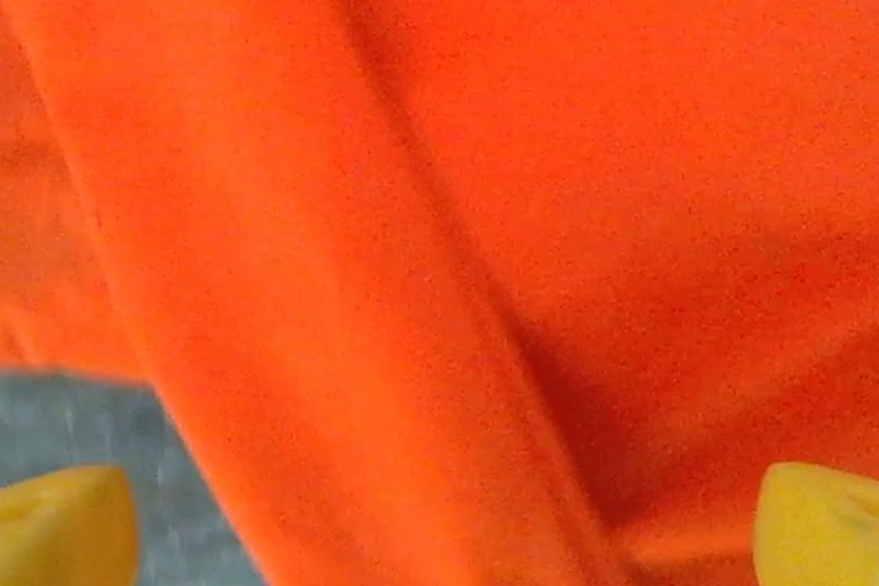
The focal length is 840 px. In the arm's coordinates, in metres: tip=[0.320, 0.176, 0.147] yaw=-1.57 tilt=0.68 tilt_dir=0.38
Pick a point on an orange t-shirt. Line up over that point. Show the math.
Orange t-shirt: at (540, 152)
Spot straight below the gripper: (572, 415)
Error right in the image: about -0.005 m
Error up in the image: about 0.061 m
Image right, in the arm's axes = (cos(yaw), sin(yaw)) = (cos(-1.57), sin(-1.57)) = (0.001, -1.000)
Image up, in the arm's axes = (-sin(yaw), cos(yaw)) = (1.000, 0.001)
Move = error right * image right + error up * image up = -0.005 * (0.001, -1.000) + 0.061 * (1.000, 0.001) = (0.061, 0.005) m
New position = tip + move = (0.320, 0.176) + (0.061, 0.005) = (0.381, 0.181) m
Distance to move = sqrt(0.061^2 + 0.005^2) = 0.061 m
Already lined up (within 0.02 m)? 0.061 >= 0.02, so no
